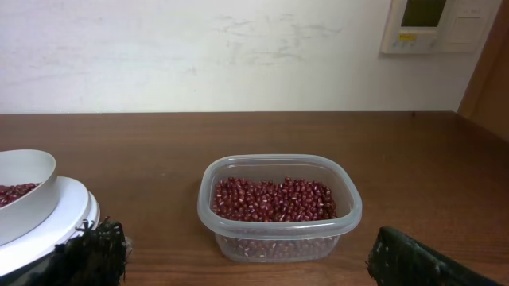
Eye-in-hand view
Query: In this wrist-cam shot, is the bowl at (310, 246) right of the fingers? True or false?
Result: true
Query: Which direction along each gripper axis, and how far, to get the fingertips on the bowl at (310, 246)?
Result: right by 57 mm, down by 128 mm, forward by 117 mm
